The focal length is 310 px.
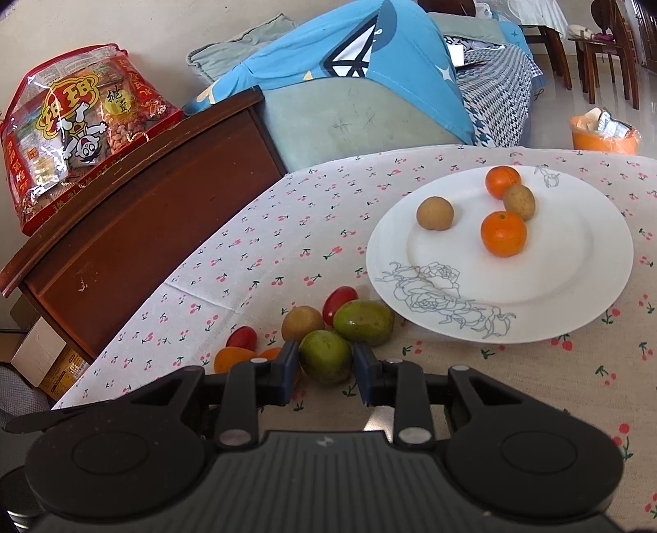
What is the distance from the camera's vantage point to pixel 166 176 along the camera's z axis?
367 millimetres

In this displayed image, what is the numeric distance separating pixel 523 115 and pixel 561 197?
885 mm

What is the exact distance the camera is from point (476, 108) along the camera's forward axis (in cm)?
40.3

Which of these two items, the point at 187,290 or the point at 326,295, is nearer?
the point at 326,295

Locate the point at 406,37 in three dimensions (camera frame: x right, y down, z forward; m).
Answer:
(0.095, -0.275, 0.262)

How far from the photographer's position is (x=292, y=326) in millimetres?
191

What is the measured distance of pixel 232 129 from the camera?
1.414 ft

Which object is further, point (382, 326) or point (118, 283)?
point (118, 283)

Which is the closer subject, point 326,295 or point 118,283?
point 326,295

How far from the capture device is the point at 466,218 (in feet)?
0.742

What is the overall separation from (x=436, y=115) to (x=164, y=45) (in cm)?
80.2

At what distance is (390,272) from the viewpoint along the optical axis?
0.204 m

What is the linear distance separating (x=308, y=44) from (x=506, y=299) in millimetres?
391

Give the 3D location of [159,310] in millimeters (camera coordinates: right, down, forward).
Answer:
(-191, 40, 316)

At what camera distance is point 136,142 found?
1.510 ft

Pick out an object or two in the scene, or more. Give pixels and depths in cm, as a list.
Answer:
- white plate (575,287): 13.1 cm
- counter (288,230): 34.1 cm

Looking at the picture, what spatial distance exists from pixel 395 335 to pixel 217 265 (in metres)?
0.237

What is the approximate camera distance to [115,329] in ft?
1.118
